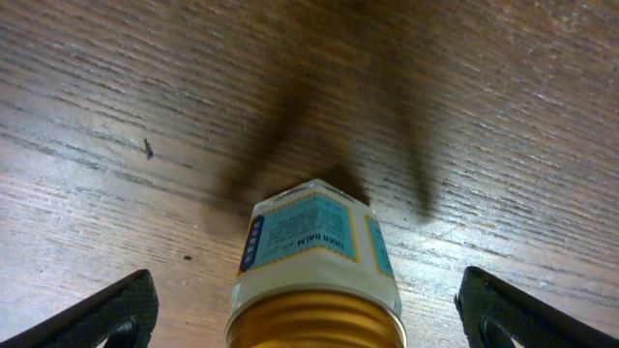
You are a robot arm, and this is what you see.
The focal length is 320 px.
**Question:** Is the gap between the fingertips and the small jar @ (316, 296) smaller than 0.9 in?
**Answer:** No

